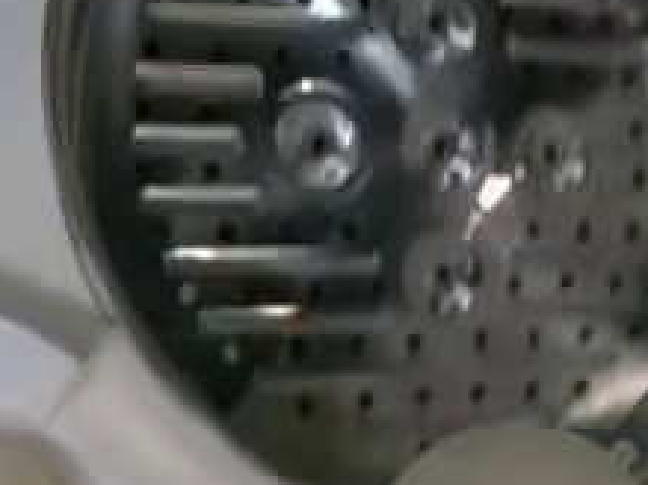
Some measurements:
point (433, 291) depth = 40.6 cm
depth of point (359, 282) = 40.0 cm
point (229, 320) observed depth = 38.6 cm
